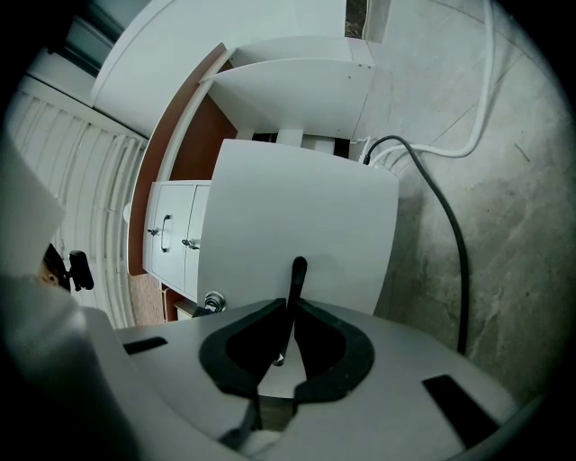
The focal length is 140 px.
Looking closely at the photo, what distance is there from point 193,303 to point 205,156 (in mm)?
734

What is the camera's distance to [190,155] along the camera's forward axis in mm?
473

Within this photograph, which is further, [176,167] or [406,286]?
[176,167]

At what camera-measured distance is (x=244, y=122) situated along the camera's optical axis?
65.2 centimetres

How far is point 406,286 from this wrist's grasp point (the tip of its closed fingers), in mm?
174

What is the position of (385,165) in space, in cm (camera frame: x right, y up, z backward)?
(21.5, 15.4, -25.2)

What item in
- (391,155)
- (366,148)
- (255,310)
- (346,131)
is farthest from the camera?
(346,131)

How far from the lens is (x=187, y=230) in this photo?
30.9 cm

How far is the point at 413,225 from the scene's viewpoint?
0.156 metres

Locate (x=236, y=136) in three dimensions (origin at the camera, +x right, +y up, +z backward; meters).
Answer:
(-0.352, 0.627, -0.738)

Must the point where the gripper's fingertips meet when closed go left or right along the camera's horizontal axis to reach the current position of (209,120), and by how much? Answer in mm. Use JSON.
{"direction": "left", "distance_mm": 393}

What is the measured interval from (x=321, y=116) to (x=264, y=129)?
36.2 centimetres

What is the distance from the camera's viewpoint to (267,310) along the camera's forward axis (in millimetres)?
88

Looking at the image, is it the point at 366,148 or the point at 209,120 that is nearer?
the point at 366,148

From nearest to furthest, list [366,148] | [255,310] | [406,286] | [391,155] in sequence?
[255,310] < [406,286] < [391,155] < [366,148]

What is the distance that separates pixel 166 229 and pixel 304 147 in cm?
83.9

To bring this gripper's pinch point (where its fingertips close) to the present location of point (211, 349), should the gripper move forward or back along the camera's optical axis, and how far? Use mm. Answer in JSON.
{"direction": "back", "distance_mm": 65}

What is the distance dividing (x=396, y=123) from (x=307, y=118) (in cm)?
53.7

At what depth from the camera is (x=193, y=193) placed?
30.8cm

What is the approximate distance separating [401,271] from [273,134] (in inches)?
41.71

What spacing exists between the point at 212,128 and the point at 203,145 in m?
0.115

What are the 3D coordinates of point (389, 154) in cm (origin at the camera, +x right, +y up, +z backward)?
(21.6, 17.2, -23.4)

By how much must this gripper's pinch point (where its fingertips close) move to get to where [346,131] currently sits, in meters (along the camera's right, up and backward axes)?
(0.307, 0.601, -0.499)

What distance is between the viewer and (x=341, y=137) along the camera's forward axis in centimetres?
65.9

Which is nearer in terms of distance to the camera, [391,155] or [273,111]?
[391,155]

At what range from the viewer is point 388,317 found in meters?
0.163

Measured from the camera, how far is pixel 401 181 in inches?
7.51
